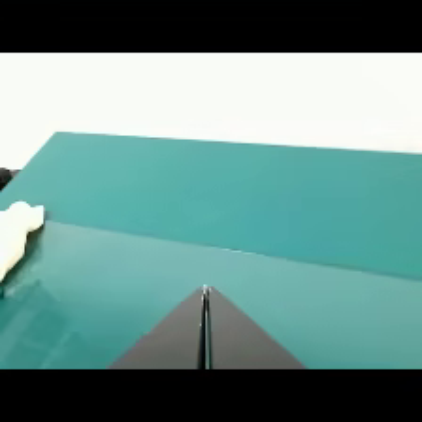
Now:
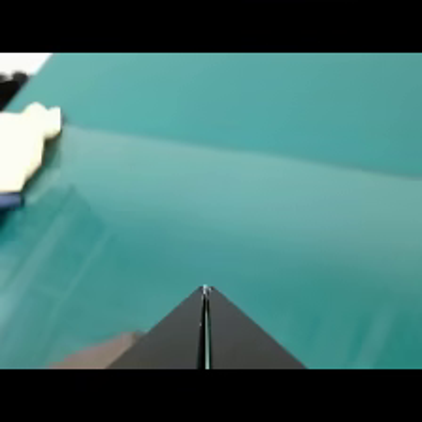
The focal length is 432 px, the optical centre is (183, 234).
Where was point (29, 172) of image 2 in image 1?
[10, 264]
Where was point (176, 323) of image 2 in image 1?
on the gripper
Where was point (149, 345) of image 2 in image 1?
on the gripper
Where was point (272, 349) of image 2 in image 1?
on the gripper
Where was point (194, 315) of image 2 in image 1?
on the gripper
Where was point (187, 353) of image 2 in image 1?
on the gripper
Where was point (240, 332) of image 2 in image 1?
on the gripper
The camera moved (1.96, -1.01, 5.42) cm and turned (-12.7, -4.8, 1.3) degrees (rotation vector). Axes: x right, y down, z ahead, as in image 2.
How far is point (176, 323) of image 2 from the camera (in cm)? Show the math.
Match in image 1: it moves with the camera, so can't triangulate
Depth by eye ≈ 13.1 cm
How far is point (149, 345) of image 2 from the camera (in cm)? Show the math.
Match in image 1: it moves with the camera, so can't triangulate
Depth by eye ≈ 11.5 cm
